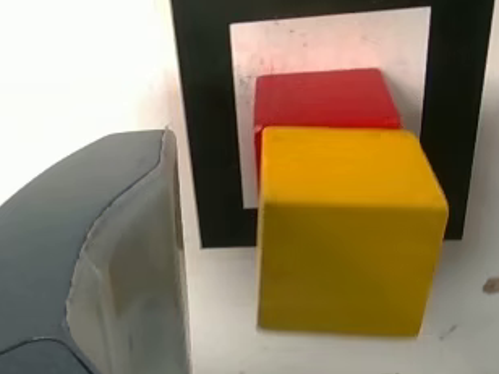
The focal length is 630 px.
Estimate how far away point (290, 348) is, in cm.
27.4
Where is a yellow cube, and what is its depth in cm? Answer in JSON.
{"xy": [352, 198], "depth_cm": 14.3}
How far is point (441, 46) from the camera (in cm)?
19.8
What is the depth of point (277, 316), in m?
0.16
